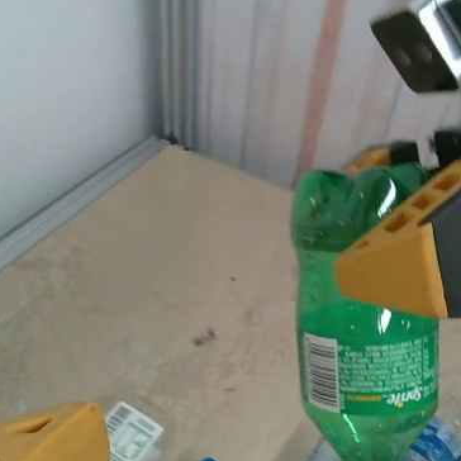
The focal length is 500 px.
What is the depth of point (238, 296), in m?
0.64
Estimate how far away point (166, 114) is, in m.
0.91
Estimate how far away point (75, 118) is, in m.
0.76
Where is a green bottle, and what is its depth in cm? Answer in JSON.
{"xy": [369, 357], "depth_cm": 19.3}
